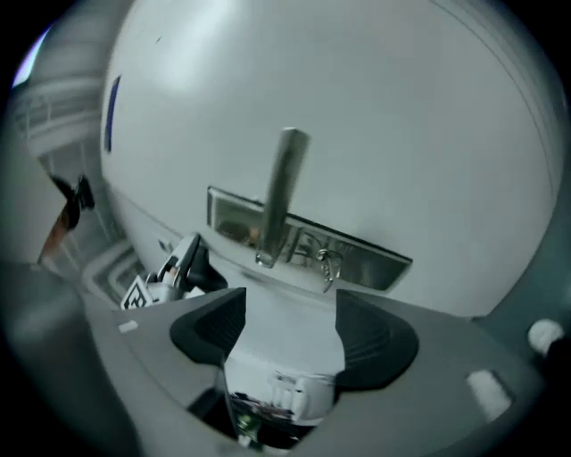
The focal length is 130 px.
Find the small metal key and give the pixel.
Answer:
(328, 264)

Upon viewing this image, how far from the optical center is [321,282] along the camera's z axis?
0.207 m

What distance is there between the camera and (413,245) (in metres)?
0.153

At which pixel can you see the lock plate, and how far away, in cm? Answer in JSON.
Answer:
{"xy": [375, 259], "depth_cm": 16.9}

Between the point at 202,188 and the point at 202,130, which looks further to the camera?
the point at 202,188

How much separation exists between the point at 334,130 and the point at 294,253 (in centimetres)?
16.3

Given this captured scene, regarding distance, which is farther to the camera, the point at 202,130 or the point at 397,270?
the point at 397,270

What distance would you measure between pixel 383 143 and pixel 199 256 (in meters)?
0.328

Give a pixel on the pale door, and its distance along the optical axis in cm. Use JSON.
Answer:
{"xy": [357, 107], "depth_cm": 10.5}

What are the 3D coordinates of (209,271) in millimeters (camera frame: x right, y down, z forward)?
(-151, 86, 220)

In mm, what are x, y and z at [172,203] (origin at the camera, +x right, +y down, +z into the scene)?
(-231, -43, 212)

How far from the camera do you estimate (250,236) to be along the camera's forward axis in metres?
0.194

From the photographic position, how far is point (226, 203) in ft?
0.591

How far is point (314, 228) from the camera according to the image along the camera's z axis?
0.554 ft

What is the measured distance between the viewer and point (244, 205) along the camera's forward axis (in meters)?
0.175

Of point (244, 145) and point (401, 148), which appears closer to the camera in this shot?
point (401, 148)

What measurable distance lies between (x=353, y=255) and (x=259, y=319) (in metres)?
0.546

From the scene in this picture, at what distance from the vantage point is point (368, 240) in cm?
16.5

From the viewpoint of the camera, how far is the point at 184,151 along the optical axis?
16.4 cm

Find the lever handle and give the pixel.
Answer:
(284, 178)

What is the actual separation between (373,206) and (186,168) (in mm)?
275
